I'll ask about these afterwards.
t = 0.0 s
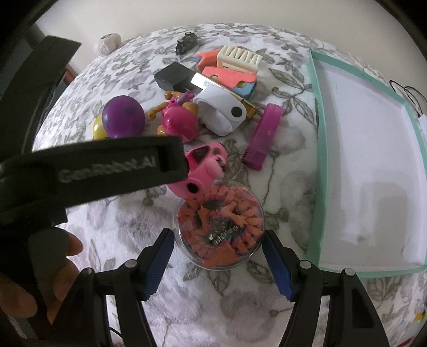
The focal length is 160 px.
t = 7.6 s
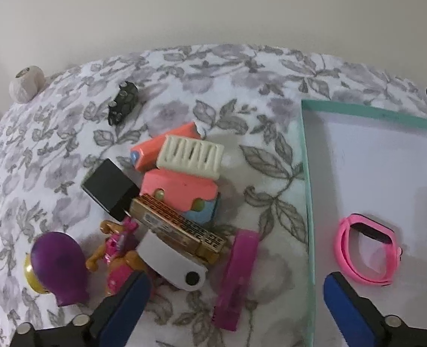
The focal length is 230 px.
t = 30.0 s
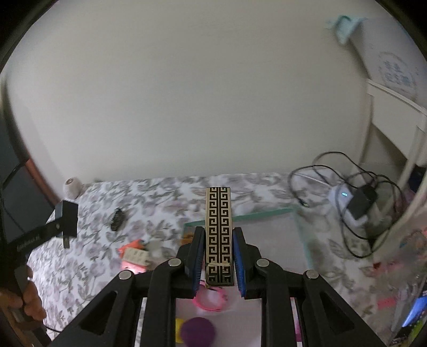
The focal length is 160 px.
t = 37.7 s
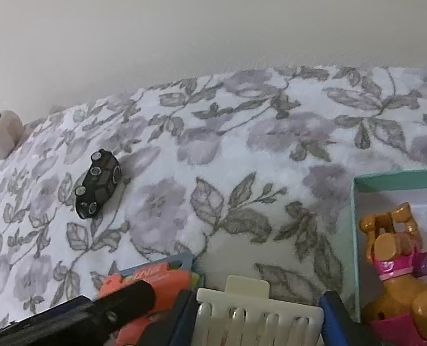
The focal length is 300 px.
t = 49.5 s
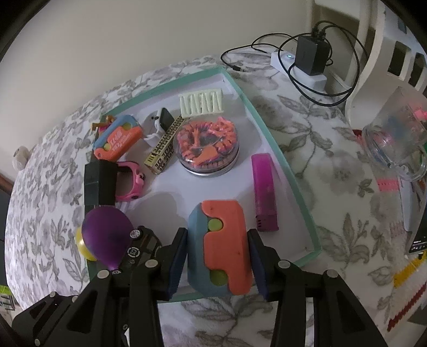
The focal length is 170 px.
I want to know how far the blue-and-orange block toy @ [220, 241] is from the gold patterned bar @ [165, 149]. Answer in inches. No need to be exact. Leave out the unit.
5
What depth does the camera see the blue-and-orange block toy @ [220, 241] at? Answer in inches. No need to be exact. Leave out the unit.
4
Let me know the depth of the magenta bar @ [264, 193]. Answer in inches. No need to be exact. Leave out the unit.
6
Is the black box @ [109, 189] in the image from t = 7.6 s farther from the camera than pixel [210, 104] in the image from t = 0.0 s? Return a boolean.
True
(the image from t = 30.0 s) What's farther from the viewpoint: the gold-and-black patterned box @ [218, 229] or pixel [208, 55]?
pixel [208, 55]
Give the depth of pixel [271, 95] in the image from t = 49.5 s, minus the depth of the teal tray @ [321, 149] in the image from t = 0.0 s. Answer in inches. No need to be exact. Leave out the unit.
4
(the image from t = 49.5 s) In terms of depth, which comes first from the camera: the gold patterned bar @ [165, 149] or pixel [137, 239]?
pixel [137, 239]
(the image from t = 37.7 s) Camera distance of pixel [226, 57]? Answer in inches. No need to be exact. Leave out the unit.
15
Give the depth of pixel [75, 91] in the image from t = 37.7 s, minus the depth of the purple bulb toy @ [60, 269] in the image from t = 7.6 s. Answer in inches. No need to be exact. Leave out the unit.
15
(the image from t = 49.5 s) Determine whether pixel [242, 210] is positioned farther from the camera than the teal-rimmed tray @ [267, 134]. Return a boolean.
False
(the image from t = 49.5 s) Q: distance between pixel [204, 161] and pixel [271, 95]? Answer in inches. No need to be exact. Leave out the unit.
7
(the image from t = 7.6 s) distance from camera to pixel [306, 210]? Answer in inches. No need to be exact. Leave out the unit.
7
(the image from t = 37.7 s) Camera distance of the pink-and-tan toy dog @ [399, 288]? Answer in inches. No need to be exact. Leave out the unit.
4
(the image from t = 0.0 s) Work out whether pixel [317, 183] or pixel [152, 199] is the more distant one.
pixel [152, 199]
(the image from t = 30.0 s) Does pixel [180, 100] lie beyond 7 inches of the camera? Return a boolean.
True
